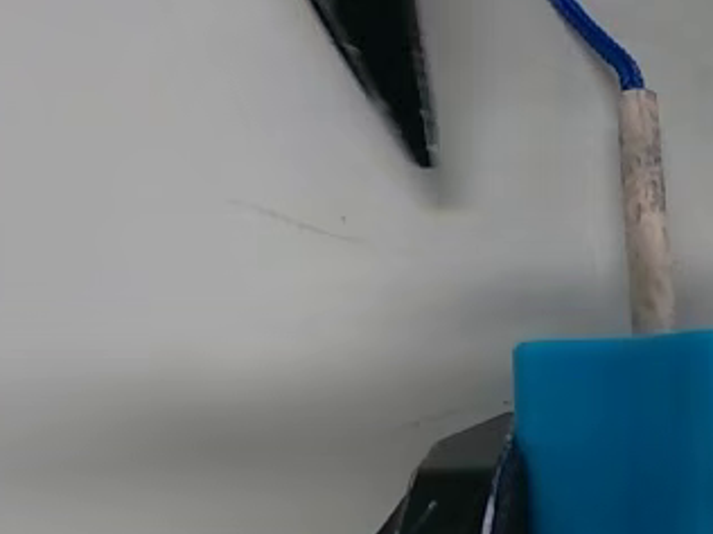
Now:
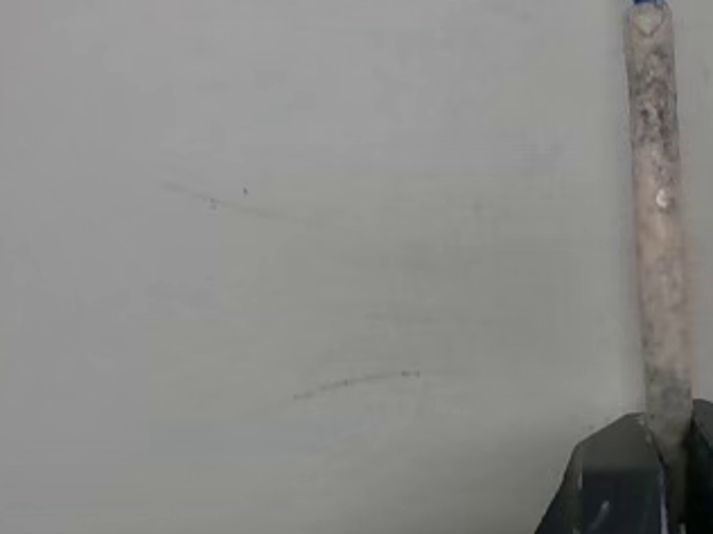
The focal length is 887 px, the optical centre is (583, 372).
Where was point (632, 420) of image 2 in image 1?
moved
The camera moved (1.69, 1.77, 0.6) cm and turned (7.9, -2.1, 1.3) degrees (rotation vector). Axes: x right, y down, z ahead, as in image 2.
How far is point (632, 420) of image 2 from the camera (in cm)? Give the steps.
Match in image 1: it moved, so can't triangulate
Depth ≈ 9.6 cm
